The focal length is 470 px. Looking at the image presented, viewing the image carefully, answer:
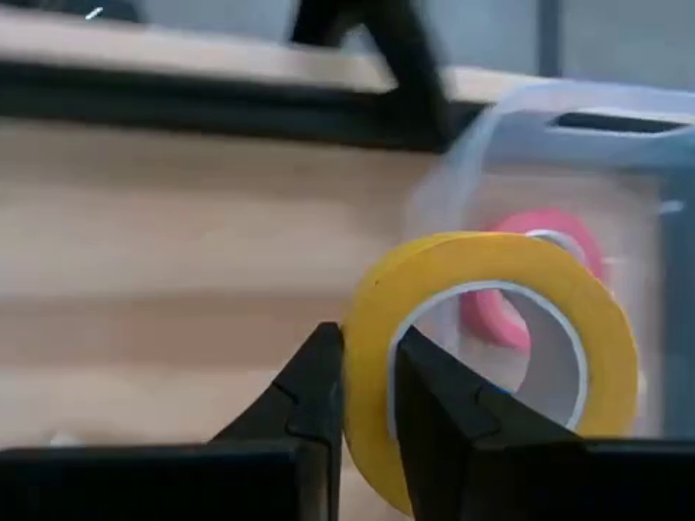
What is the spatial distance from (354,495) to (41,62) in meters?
0.214

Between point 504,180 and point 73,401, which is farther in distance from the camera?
point 504,180

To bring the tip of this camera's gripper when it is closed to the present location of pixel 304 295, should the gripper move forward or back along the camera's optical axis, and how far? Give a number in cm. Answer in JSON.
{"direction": "forward", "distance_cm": 9.4}

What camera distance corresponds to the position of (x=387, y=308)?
0.100 meters

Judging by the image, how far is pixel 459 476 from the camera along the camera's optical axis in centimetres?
6.4

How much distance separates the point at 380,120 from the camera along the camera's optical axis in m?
0.197

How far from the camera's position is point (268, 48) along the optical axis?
0.655ft

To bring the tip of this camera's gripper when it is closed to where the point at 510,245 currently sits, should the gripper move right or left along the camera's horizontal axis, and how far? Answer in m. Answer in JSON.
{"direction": "right", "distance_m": 0.029}

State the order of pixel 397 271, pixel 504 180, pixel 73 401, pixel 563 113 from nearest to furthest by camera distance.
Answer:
pixel 397 271, pixel 563 113, pixel 73 401, pixel 504 180

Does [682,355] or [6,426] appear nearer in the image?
[6,426]

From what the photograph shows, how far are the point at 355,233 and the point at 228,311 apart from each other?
0.065 meters

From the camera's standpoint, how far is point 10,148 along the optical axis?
0.578 ft

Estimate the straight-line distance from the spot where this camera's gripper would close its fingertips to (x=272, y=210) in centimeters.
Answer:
10.7

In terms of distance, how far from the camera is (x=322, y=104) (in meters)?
0.192

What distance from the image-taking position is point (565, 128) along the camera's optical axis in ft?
0.577

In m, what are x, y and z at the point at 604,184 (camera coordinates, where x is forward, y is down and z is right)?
(0.243, -0.039, 0.130)

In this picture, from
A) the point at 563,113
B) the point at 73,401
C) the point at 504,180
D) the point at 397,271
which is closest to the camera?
the point at 397,271

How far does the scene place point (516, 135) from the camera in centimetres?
18.2

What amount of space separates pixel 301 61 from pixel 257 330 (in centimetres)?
11.6

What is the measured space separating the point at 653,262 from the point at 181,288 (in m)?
0.234

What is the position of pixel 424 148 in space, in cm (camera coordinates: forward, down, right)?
(21.1, -5.0, 3.4)

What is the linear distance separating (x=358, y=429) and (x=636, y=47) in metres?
0.281

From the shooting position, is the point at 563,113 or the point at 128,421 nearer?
the point at 563,113

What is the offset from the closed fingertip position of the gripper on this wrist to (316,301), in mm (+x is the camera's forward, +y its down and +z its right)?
(95, -1, -19)

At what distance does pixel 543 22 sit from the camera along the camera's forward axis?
255 millimetres

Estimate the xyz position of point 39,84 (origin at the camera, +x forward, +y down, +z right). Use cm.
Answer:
(16.8, -6.6, -11.5)

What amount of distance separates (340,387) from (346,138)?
140 mm
